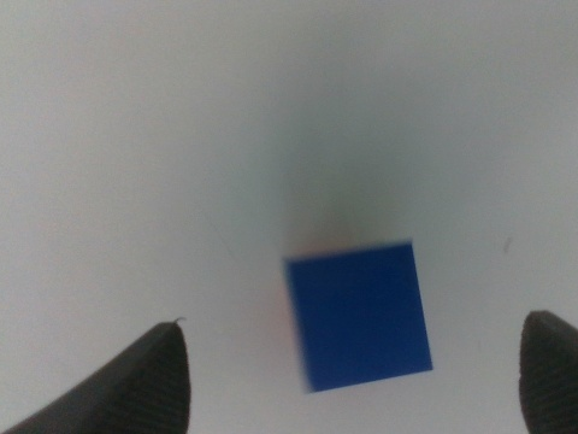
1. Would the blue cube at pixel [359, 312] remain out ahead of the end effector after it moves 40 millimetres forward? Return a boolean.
True
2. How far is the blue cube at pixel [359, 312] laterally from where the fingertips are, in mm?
Right by 5 millimetres
